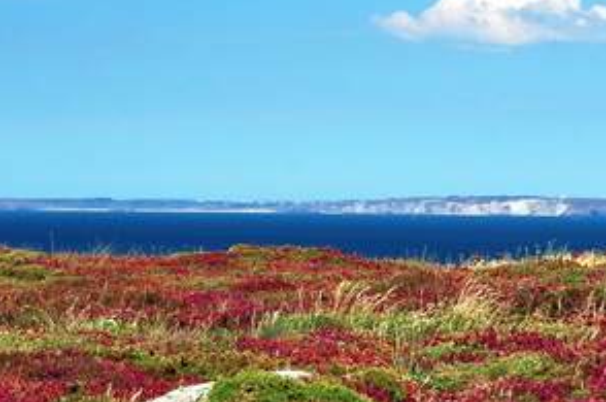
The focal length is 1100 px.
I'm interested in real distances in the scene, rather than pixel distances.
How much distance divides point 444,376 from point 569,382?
7.56 ft

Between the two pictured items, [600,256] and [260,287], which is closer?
[260,287]

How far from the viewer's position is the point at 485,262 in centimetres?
4106

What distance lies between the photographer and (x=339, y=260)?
142 ft

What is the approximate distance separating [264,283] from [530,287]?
8224mm

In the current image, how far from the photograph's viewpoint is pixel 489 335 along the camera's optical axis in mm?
22426

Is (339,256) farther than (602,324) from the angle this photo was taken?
Yes

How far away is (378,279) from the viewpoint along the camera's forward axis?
32.9 meters

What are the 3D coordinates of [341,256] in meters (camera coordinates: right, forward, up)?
(1.57, 44.65, -2.28)

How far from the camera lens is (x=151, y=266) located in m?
39.3

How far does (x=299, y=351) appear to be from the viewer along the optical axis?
19868 millimetres

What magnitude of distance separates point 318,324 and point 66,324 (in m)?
5.58

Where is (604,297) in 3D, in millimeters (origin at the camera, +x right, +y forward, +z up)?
(7287, 25857, -2335)

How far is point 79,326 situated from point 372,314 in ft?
21.6

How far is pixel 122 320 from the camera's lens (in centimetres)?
2576

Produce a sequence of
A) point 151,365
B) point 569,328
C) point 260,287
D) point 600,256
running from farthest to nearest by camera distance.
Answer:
point 600,256
point 260,287
point 569,328
point 151,365

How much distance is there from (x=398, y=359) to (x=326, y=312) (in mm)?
5826

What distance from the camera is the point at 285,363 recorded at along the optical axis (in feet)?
57.4

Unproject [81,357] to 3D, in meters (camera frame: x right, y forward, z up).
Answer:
(-3.84, 19.45, -2.74)

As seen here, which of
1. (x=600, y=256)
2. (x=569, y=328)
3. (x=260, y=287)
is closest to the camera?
(x=569, y=328)

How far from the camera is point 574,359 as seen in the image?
19.6 m

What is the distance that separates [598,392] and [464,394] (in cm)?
218
